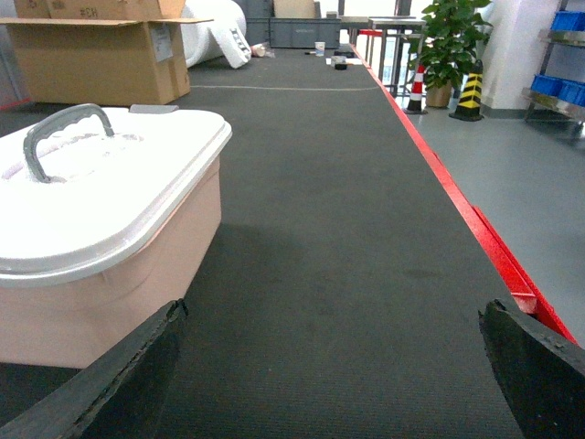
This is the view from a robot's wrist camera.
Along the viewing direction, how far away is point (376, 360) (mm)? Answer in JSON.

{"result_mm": 349}

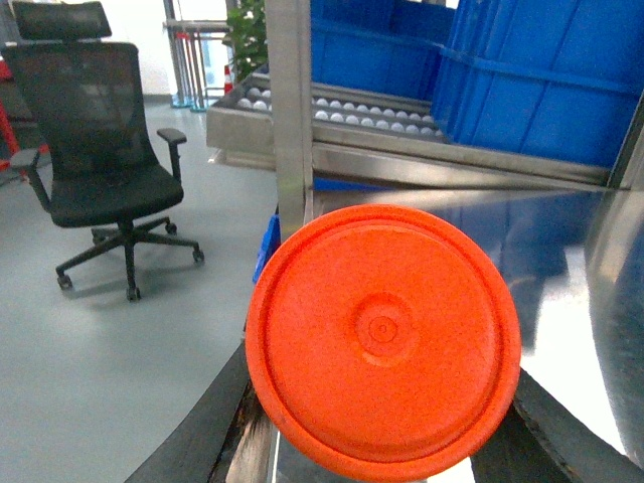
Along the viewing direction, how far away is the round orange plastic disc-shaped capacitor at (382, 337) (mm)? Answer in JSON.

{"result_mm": 69}

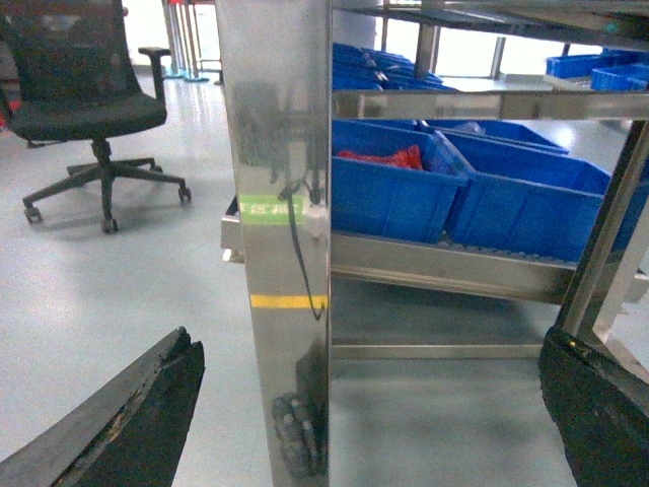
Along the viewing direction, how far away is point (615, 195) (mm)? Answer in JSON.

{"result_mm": 768}

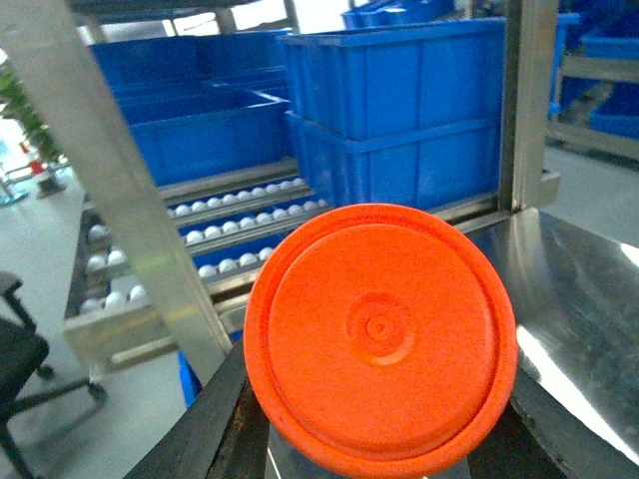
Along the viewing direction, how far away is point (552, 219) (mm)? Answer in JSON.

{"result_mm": 719}

